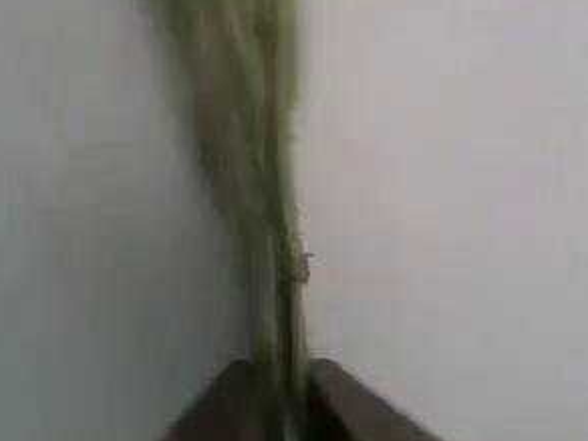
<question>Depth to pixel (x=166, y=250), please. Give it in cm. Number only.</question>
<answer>10.1</answer>
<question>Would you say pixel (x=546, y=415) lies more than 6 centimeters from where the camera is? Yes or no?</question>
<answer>Yes</answer>
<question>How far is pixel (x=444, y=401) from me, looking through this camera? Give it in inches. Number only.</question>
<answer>4.4</answer>
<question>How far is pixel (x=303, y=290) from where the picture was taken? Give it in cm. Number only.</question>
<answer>10.5</answer>
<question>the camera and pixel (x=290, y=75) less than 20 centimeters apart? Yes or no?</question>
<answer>Yes</answer>
